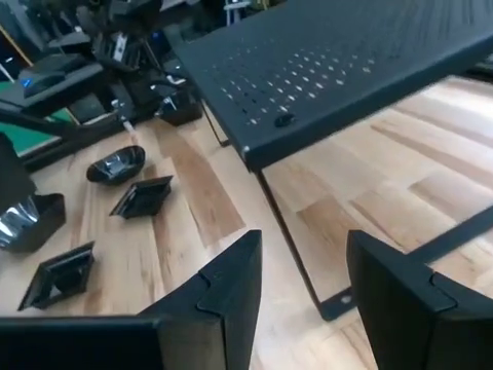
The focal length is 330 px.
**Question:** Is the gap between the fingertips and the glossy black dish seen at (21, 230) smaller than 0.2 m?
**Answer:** No

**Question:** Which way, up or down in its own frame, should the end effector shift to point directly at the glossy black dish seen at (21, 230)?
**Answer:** Down

